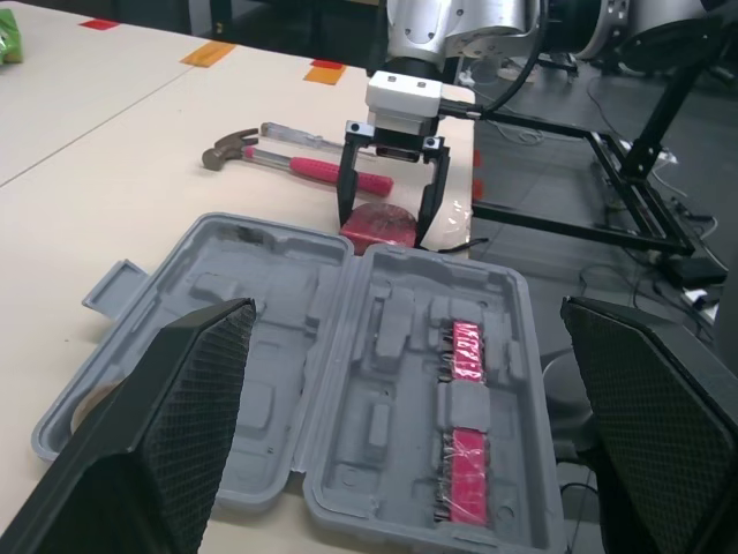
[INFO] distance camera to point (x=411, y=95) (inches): 12
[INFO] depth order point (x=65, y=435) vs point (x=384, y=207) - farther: point (x=384, y=207)
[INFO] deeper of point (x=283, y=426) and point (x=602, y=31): point (x=602, y=31)
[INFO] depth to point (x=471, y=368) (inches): 11
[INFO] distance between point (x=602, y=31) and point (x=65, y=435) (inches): 16
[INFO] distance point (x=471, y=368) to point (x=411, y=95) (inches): 7
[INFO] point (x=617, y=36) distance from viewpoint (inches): 12
